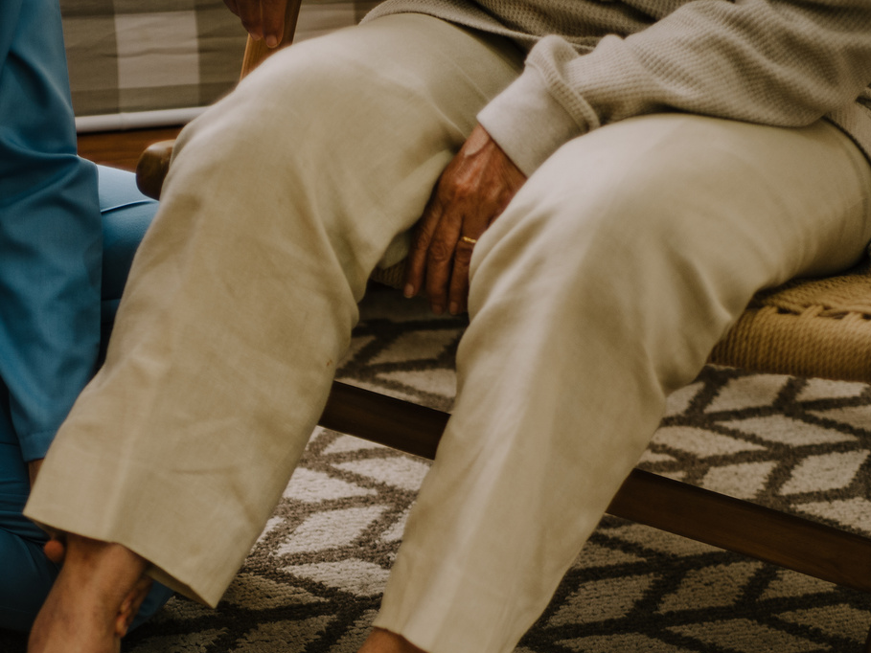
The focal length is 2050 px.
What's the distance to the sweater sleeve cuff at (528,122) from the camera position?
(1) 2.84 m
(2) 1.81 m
2
